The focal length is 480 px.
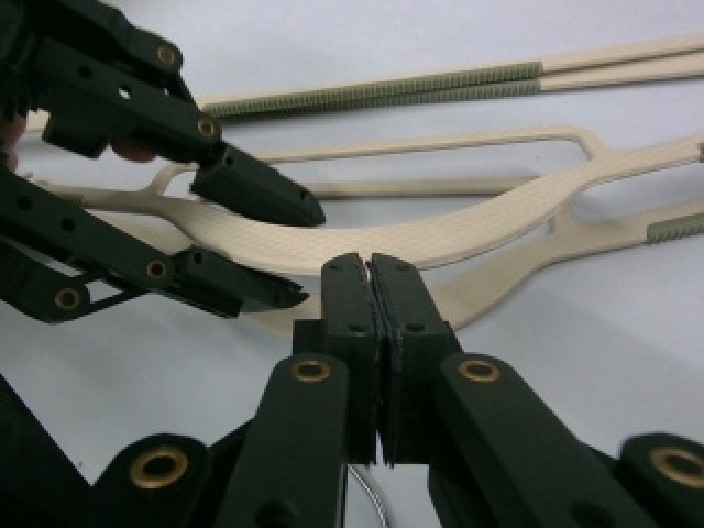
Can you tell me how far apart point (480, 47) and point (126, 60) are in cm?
15.9

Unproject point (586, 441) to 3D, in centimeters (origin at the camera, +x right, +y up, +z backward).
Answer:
(6.8, -5.1, -14.2)

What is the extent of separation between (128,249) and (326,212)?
0.287ft

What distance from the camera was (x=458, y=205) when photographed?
0.186 m

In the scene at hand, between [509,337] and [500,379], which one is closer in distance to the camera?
[500,379]

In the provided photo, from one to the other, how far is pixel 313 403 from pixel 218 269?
82mm

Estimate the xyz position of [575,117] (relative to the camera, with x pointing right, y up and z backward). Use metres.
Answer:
(0.089, 0.059, -0.196)

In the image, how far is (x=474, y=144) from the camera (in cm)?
19.6

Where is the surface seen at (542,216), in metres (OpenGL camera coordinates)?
(0.047, 0.012, -0.121)

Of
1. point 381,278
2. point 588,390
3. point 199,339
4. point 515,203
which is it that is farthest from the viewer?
point 199,339

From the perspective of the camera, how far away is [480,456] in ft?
0.185

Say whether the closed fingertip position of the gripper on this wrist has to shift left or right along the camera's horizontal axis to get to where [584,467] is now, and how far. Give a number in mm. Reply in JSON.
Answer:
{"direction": "right", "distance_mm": 23}

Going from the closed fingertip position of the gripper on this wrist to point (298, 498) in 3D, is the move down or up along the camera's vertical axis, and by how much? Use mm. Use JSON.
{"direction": "down", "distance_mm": 17}

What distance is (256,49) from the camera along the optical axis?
0.807 ft

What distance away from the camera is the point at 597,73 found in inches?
7.94

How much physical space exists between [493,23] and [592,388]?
6.73 inches

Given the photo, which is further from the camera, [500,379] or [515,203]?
[515,203]

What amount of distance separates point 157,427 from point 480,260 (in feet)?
0.415

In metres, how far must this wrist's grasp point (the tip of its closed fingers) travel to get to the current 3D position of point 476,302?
0.065

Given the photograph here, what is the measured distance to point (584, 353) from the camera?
0.504 ft

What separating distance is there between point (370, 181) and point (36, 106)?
11.7 centimetres

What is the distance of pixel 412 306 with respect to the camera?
3.13 inches

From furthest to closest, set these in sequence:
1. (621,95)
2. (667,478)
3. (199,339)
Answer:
(621,95) > (199,339) > (667,478)

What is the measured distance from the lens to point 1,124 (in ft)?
0.360

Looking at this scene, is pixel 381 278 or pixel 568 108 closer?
pixel 381 278

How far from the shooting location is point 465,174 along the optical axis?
0.626ft

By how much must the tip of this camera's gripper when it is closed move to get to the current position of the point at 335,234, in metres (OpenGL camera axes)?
(-0.006, 0.014, -0.004)
